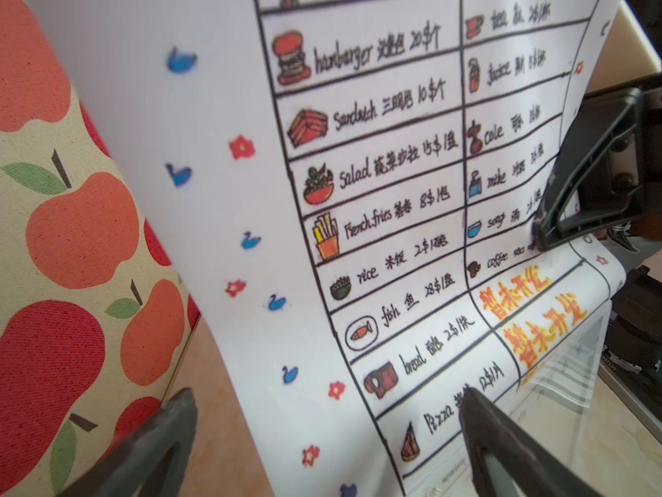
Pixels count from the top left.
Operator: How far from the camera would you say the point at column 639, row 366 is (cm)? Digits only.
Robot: 42.7
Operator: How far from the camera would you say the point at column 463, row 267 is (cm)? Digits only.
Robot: 12.6
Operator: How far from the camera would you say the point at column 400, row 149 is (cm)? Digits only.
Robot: 9.2
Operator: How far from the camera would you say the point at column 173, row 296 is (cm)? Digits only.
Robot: 54.9
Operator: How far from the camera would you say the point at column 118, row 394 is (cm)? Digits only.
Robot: 39.4
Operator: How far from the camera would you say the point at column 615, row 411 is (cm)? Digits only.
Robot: 40.3
